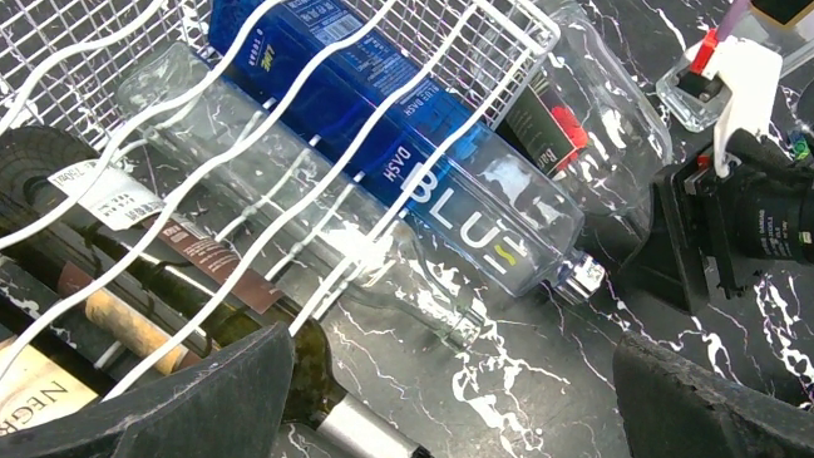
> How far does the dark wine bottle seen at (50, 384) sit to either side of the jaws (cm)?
19.0 centimeters to the left
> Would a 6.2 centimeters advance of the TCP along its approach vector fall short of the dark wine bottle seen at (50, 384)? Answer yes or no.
no
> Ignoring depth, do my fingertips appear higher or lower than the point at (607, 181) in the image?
lower
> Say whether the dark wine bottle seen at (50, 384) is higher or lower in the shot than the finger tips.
lower
